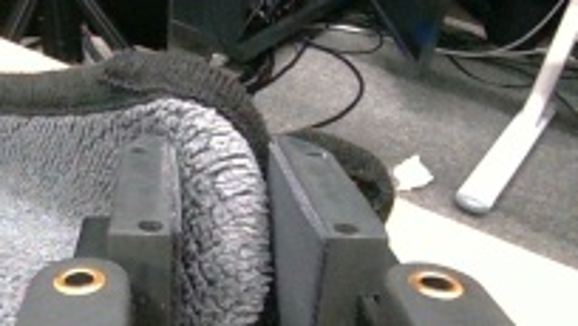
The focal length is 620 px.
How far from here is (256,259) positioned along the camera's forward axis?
91 millimetres

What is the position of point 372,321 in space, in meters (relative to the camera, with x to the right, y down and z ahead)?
(0.009, 0.018, 0.074)

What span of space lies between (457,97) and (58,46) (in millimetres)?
1027

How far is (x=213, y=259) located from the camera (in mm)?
90

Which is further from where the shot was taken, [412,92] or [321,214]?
[412,92]

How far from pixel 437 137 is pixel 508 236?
0.332 m

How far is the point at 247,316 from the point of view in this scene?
0.290ft

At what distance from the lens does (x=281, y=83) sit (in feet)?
5.529

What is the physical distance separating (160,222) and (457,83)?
1.756 metres

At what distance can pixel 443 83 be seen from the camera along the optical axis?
175.0 centimetres

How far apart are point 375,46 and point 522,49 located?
38.5 cm

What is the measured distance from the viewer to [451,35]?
1.971m

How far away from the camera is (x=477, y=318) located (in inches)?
2.67

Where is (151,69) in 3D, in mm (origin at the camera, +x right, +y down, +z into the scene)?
(-23, -16, 100)

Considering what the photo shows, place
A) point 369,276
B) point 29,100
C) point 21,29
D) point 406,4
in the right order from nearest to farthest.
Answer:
point 369,276 → point 29,100 → point 21,29 → point 406,4

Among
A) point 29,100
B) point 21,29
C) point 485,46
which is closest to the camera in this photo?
point 29,100

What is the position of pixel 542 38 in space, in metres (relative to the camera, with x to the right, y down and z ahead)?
(0.661, -0.333, 1.795)

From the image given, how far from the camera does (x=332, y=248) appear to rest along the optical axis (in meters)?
0.075

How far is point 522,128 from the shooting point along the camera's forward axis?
5.012 ft

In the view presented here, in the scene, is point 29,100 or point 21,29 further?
point 21,29

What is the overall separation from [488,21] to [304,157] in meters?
1.935

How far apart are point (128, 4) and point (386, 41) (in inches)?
30.63

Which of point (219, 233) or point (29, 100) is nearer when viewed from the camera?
point (219, 233)
